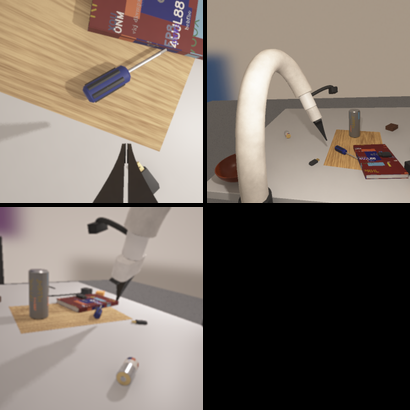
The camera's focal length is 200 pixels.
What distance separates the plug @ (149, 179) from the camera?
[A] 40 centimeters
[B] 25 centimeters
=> [B] 25 centimeters
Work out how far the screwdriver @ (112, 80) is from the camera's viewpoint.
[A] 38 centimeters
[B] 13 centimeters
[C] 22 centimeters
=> [C] 22 centimeters
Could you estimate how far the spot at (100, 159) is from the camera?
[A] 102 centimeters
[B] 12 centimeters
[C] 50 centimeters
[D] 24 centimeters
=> [D] 24 centimeters
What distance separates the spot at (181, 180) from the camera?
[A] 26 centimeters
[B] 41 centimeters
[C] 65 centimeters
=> [A] 26 centimeters
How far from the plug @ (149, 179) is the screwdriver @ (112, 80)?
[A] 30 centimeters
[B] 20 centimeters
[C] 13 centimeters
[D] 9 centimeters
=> [C] 13 centimeters
